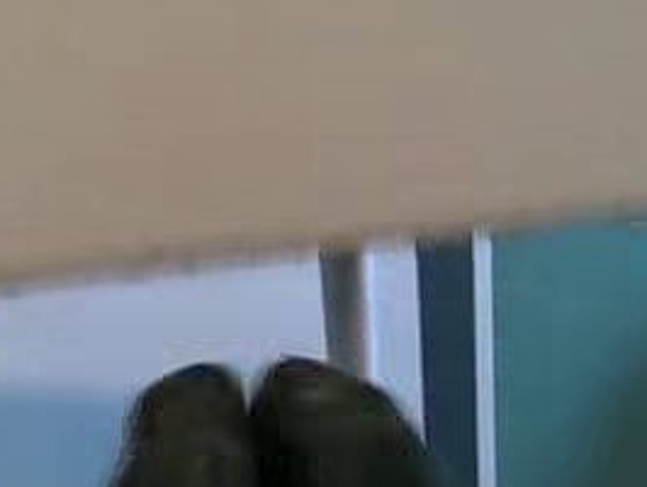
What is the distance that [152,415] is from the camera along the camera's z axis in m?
0.094

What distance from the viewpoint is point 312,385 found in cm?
9.9

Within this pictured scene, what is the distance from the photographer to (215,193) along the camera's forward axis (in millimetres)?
92

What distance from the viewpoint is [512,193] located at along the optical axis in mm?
103

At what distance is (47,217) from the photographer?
0.088m

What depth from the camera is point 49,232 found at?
0.088m

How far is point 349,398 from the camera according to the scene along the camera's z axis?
0.316 feet

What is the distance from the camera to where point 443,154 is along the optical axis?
0.324 feet

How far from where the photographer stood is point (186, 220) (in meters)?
0.092
